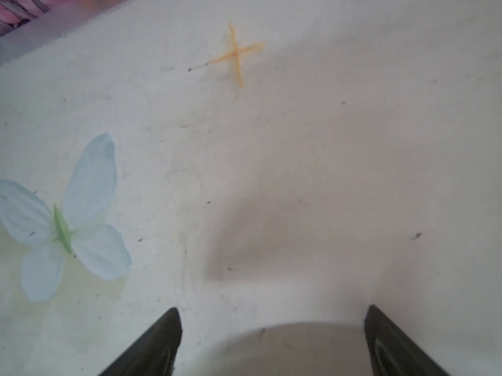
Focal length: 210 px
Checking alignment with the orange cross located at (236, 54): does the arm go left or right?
Going by the photo, left.
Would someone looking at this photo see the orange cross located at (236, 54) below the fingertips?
No.
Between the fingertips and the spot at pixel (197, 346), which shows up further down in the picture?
In the picture, the spot at pixel (197, 346) appears further down.
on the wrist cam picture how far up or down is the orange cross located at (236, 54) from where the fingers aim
Nudge it 10.1 cm up.
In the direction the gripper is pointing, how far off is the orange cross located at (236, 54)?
7.0 cm along the approach axis.
